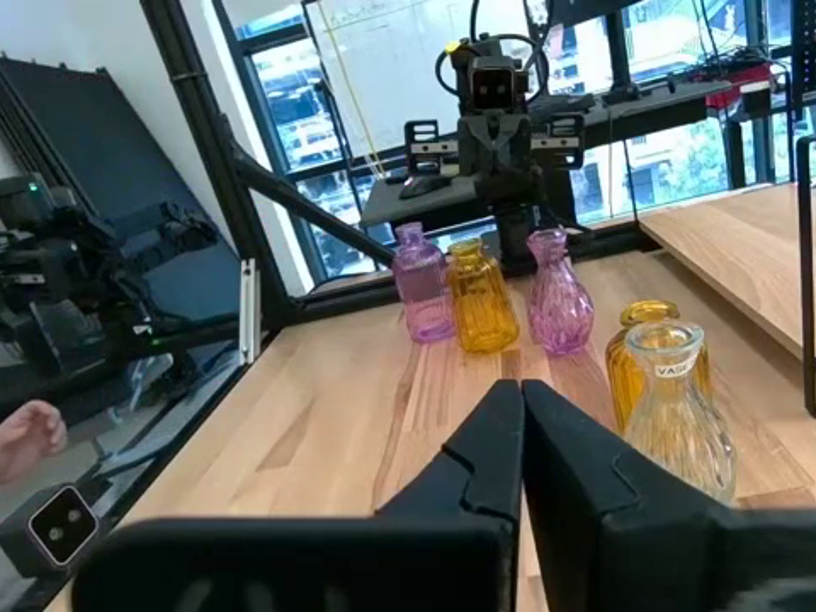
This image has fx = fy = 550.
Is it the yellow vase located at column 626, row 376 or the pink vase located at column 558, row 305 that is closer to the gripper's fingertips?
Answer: yellow vase
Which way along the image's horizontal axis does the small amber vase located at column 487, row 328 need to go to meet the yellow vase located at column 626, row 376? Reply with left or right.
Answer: right
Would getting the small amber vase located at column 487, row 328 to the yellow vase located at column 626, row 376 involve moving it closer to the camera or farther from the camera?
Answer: closer
